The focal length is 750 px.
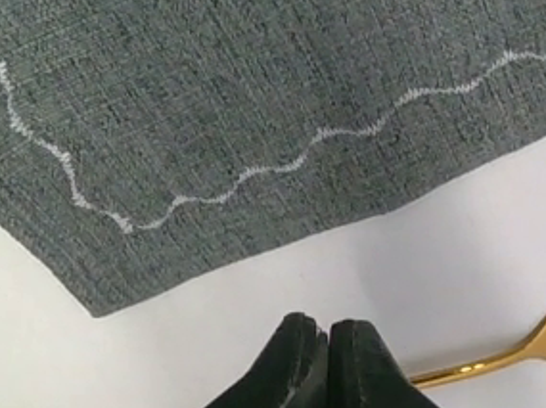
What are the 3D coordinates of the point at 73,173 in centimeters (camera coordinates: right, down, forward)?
(-4.5, -0.7, 17.5)

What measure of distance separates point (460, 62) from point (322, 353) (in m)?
0.08

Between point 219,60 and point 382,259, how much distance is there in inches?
2.63

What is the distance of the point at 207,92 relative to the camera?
0.17 meters

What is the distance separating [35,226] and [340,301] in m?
0.08

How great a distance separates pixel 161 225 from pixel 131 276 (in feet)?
0.06

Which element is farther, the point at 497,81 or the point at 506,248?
the point at 506,248

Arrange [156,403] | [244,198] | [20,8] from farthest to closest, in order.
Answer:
[156,403] → [244,198] → [20,8]

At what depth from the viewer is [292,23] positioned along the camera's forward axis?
15.8cm

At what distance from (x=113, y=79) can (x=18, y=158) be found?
2.9cm

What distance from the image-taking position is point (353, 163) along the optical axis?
0.575 ft

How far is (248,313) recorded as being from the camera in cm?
20.1

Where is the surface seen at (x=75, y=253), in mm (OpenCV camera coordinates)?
(-48, 12, 187)

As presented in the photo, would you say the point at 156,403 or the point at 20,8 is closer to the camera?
the point at 20,8

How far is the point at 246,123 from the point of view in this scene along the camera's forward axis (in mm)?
170

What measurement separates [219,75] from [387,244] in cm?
6.1

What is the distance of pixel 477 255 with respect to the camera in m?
0.19

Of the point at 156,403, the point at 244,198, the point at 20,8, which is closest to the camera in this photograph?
the point at 20,8

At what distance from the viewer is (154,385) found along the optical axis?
0.705ft

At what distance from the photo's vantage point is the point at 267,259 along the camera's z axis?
0.629ft

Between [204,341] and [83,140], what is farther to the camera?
[204,341]

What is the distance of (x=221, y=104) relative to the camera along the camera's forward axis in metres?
0.17

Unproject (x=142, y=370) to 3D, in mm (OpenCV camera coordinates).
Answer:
(-36, 46, 211)
